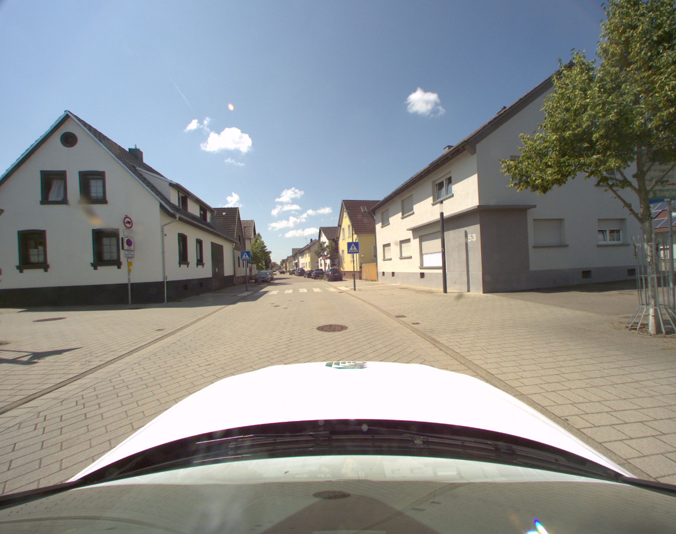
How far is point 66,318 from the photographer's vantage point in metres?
9.46

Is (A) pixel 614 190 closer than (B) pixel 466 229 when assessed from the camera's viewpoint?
Yes

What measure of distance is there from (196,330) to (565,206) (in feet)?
52.7

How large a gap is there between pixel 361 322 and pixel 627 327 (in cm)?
548

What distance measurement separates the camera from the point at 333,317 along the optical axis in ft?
25.0

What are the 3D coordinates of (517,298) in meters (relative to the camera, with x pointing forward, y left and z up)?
(9.38, -6.48, -1.21)

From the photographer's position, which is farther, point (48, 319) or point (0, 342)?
point (48, 319)

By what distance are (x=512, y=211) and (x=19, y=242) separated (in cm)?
2324

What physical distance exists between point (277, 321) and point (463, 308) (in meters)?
5.80

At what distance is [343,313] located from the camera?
8195 millimetres

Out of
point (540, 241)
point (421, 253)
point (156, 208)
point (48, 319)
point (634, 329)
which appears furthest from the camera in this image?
point (421, 253)

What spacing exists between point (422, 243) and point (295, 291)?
912 centimetres

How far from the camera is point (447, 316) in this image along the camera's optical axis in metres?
6.98

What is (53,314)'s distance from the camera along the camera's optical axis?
34.0 ft

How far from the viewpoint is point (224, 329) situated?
6883 millimetres

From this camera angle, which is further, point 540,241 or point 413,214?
point 413,214

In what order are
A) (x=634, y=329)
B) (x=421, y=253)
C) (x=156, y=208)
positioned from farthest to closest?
1. (x=421, y=253)
2. (x=156, y=208)
3. (x=634, y=329)

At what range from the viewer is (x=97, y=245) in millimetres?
12482

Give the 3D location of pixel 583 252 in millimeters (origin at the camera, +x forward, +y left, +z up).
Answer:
(12153, -11561, 621)

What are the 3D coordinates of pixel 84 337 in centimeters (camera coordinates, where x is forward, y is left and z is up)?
(632, 646, -178)

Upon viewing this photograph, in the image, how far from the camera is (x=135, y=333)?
21.9ft

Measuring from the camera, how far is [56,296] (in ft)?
40.0

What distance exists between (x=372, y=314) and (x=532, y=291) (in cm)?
786
